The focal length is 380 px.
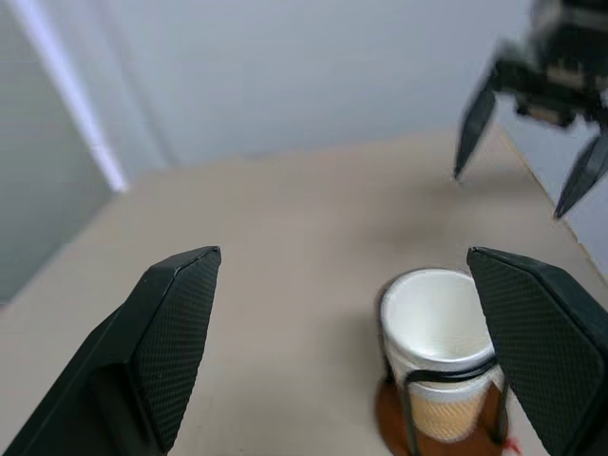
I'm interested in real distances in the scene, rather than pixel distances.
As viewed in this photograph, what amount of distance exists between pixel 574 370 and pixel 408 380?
18.9cm

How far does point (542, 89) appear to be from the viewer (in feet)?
0.760

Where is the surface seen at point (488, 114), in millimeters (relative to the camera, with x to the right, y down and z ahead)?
(107, -67, 217)

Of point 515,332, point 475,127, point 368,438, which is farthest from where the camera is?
point 368,438

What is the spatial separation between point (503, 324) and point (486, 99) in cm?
17.6

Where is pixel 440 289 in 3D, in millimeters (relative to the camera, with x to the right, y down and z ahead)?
(99, 44, 274)

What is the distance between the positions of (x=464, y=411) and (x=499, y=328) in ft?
0.702

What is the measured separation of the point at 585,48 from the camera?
0.194 metres

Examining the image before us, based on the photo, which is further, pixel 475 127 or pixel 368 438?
pixel 368 438

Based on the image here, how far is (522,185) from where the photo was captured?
1.701ft

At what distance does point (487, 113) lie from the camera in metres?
0.217

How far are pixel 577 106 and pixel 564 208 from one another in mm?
75

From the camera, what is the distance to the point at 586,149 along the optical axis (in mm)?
207

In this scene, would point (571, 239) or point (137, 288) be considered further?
point (571, 239)

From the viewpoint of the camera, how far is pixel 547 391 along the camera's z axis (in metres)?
0.070

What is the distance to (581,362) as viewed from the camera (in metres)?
0.061

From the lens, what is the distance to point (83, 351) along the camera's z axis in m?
0.061

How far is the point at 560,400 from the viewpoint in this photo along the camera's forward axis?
0.218ft

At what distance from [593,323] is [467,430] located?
0.912ft

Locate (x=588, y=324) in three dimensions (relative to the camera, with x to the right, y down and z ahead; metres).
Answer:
(0.047, 0.016, 0.062)

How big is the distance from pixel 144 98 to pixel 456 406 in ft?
3.239

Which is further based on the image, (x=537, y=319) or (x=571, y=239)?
(x=571, y=239)

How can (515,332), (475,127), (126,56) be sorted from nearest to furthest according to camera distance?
(515,332), (475,127), (126,56)
